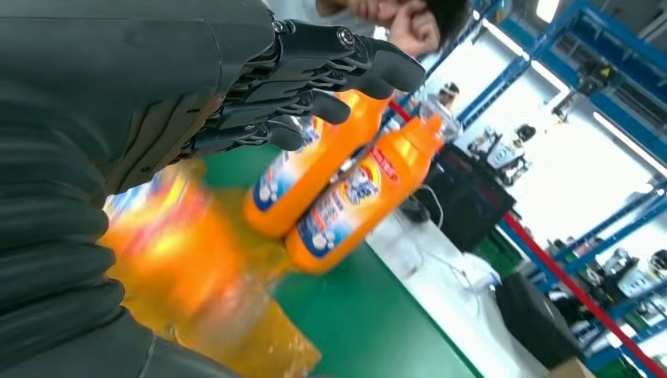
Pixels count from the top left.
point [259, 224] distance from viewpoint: 48 cm.
